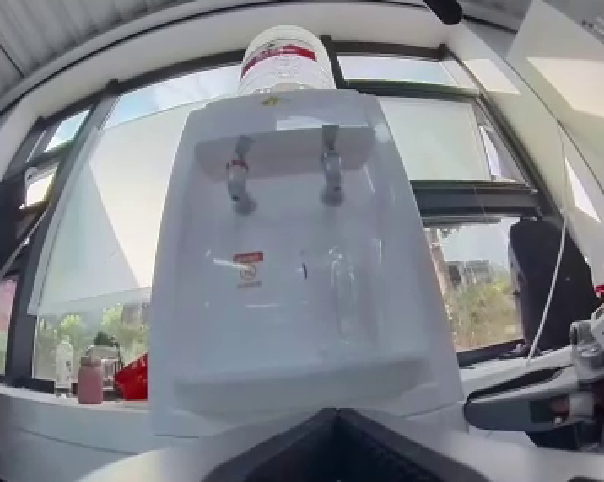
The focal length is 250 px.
How far back from the lens is the spot at pixel (277, 248)?
[a] 76 cm [b] 124 cm [c] 29 cm [d] 47 cm
Answer:
[c]
How much distance lies between the spot at pixel (436, 93) and the spot at pixel (287, 69), point to point?
[a] 71 cm [b] 39 cm [c] 130 cm
Answer:
[c]
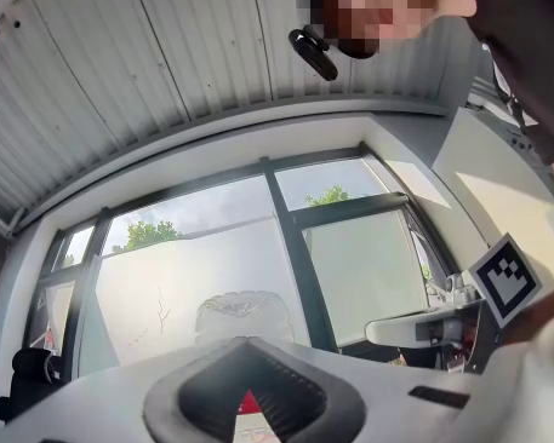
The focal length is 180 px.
How far back from the lens is the spot at pixel (177, 260)?
[a] 30 cm [b] 71 cm [c] 108 cm [d] 46 cm
Answer:
[c]
How much distance lies between the spot at pixel (132, 236) and the bottle at (244, 310), point to point?
[a] 146 cm [b] 60 cm [c] 93 cm
Answer:
[a]
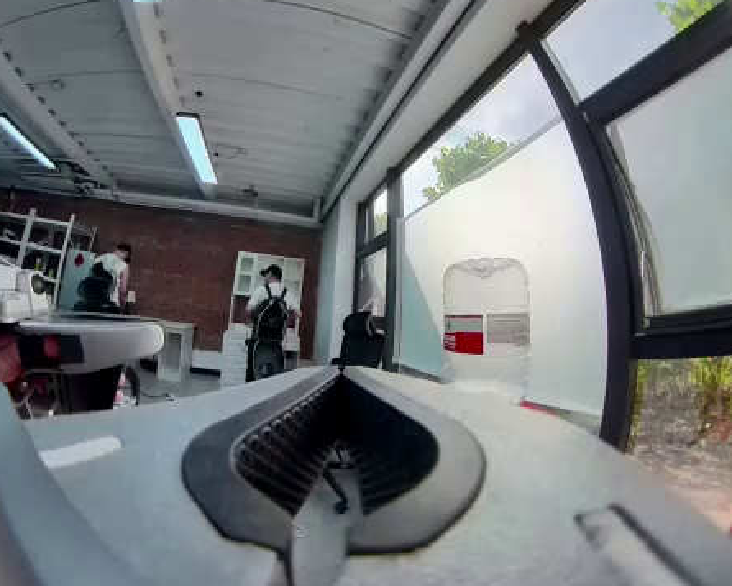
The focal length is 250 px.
How far back from the lens is the red label at (465, 342)?
[a] 135 cm [b] 64 cm [c] 284 cm
Answer:
[b]
How much distance lies between the spot at pixel (232, 25) and the spot at pixel (319, 358), point to point?
[a] 726 cm [b] 361 cm
Answer:
[b]
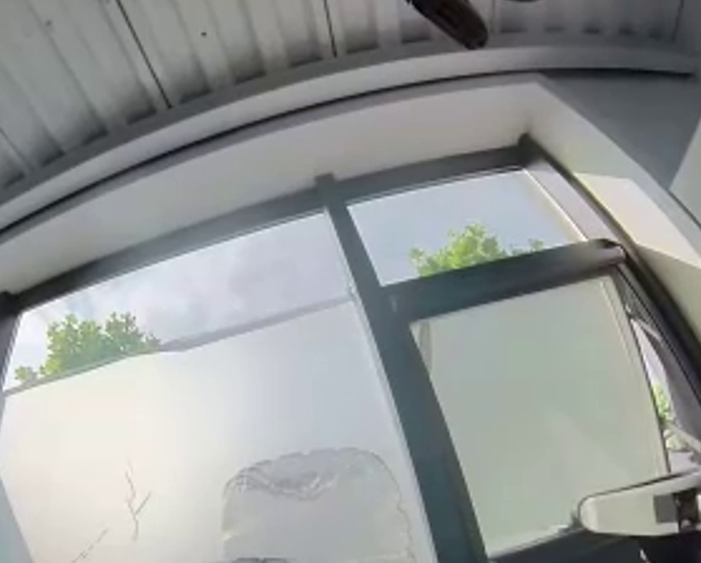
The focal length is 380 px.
How far back from the lens is the bottle at (320, 503)?
[a] 36 cm [b] 19 cm
Answer:
[a]
How much distance lies between the bottle at (320, 503) and the spot at pixel (136, 79), point to point?
[a] 117 cm [b] 81 cm [c] 169 cm
Answer:
[c]
